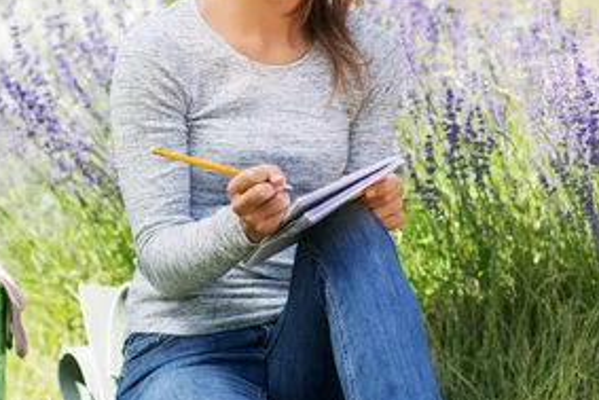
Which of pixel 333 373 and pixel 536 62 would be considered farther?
pixel 536 62

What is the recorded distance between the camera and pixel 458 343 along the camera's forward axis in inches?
263

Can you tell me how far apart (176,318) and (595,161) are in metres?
1.32

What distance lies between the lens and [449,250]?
6.74 metres

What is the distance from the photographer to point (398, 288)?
5.00 meters

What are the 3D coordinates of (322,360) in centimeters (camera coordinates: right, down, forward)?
(4, 27, 526)

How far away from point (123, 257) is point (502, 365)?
1131mm

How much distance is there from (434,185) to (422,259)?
280 millimetres

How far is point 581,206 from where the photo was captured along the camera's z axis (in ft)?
21.4

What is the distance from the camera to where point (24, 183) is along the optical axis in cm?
799

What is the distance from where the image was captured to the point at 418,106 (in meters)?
6.85

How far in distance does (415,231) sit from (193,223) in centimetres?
197

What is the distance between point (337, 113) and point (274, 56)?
0.15 meters

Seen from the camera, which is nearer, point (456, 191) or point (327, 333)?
point (327, 333)

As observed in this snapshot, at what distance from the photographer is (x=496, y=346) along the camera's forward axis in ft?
21.6

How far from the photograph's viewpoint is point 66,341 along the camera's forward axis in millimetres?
7685

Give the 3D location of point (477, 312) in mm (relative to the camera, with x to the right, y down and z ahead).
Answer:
(381, 241, 6738)

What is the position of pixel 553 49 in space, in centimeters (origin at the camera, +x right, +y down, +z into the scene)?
(54, -32, 663)

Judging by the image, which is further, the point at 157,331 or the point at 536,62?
the point at 536,62

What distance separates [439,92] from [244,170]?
7.59ft

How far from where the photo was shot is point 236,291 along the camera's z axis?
5.46m
